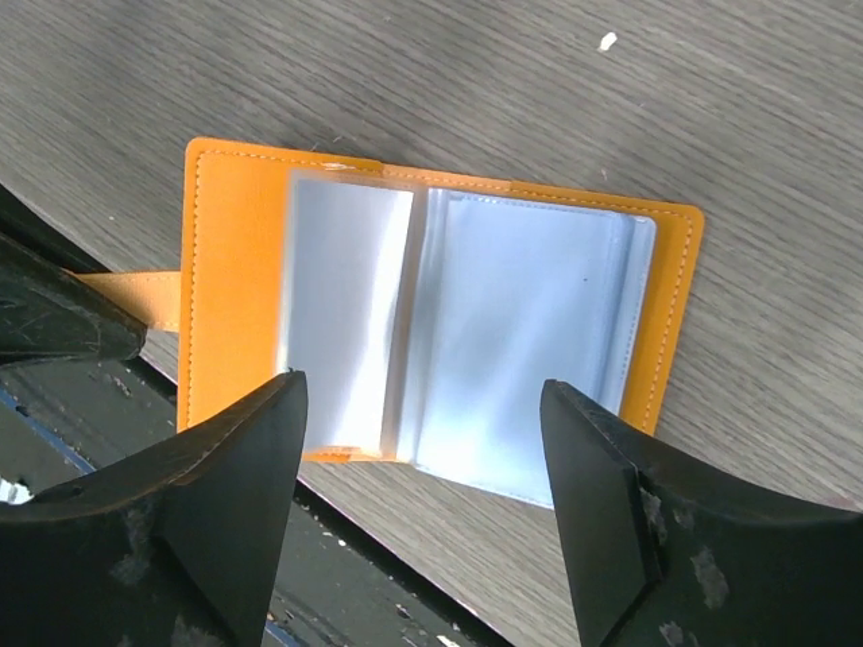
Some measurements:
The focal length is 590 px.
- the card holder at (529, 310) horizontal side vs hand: right
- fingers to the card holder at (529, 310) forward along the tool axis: 1.1 inches
